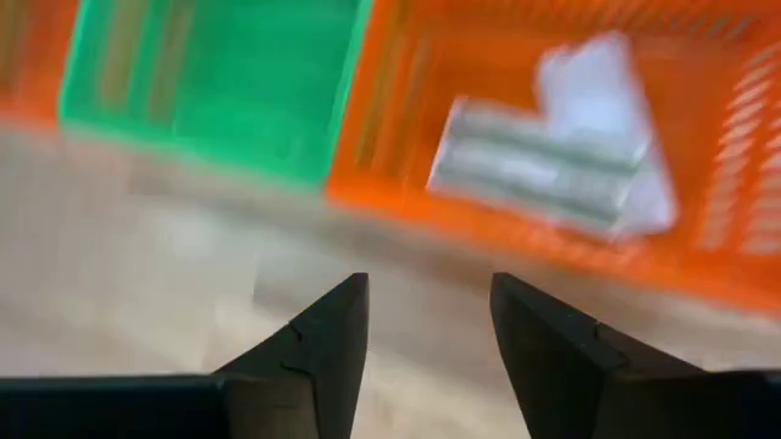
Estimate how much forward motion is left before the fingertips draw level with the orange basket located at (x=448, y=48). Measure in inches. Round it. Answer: approx. 4 inches
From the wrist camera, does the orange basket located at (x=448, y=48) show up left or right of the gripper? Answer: right
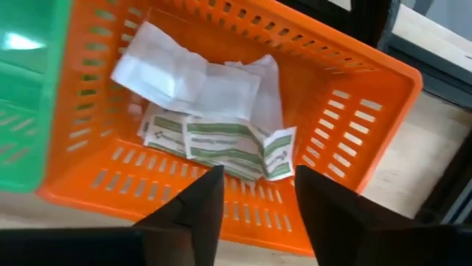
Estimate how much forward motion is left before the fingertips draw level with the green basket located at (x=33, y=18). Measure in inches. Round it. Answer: approx. 2 inches
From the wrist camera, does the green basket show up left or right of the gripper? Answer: left
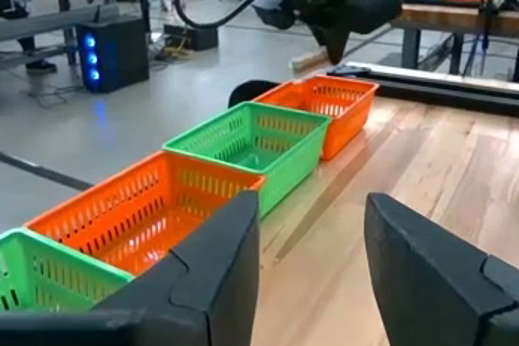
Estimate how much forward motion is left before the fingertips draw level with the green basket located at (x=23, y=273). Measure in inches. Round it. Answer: approx. 7 inches
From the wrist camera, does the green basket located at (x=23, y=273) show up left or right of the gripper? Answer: left
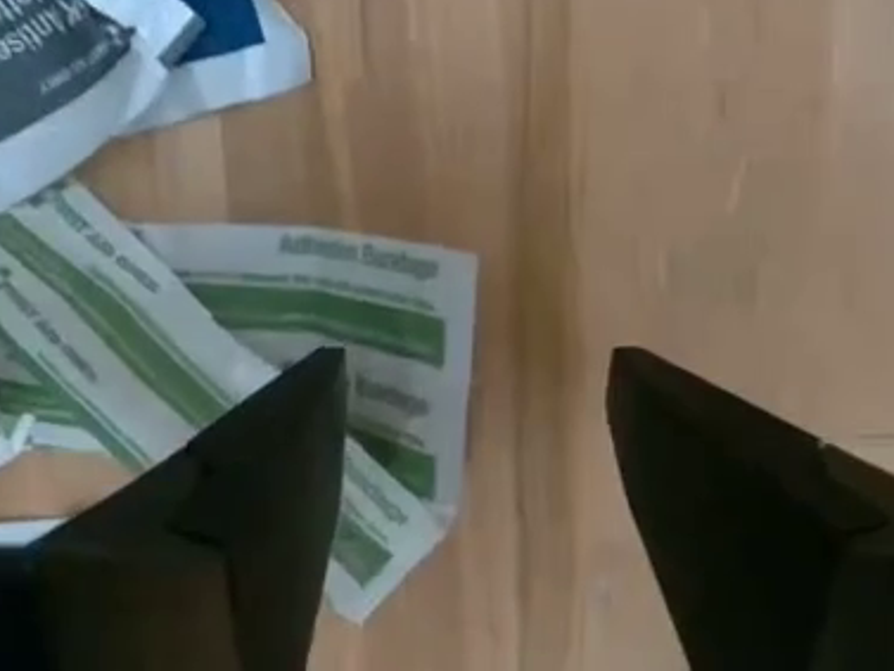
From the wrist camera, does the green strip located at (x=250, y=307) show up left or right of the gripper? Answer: left
